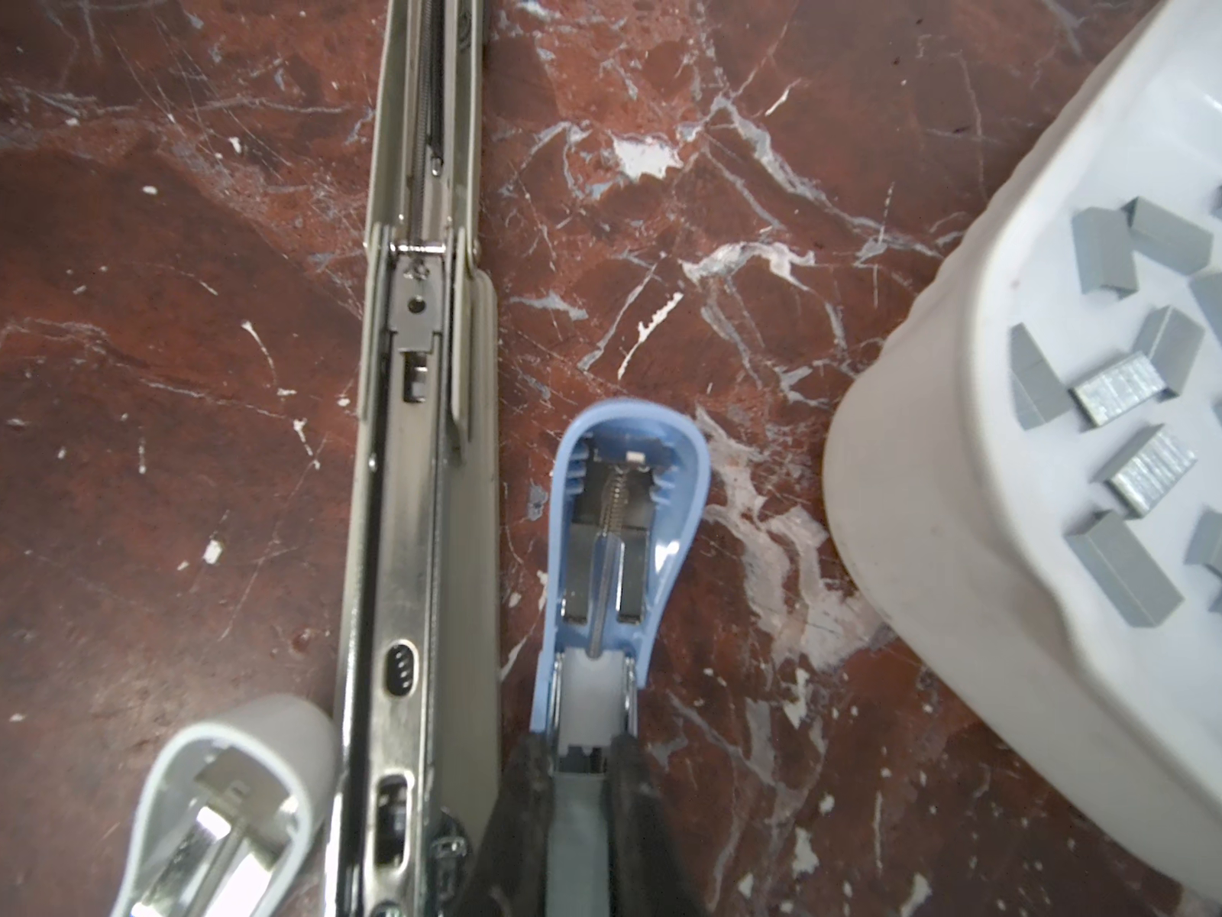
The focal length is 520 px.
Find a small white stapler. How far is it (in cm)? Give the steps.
Position in the image: (230, 793)
Endpoints: (142, 791), (319, 835)
Size in the image = √((319 − 142)² + (835 − 791)²) = 182 px
True size ≈ 3.0 cm
Distance from the camera = focal length × true size ÷ size in the image = 520 × 3.0 ÷ 182 = 8.6 cm
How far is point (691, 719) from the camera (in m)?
0.126
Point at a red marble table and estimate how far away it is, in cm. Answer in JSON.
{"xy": [95, 398], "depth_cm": 13.0}
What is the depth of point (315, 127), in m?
0.153
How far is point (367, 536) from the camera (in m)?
0.102
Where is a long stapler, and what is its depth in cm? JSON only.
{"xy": [421, 476], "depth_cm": 10.7}
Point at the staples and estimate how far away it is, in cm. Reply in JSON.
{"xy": [1153, 471], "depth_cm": 14.5}
